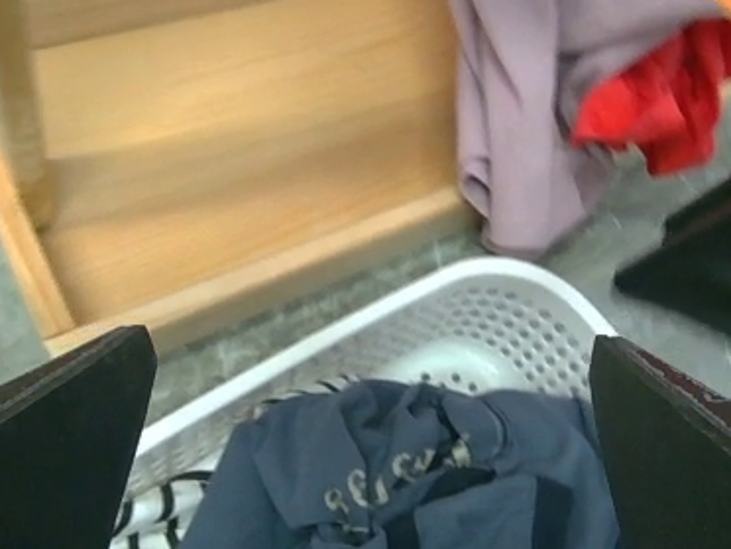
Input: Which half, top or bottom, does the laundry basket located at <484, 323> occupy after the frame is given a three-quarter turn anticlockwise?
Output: bottom
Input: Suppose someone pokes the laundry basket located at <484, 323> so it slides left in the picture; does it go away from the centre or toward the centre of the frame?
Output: toward the centre
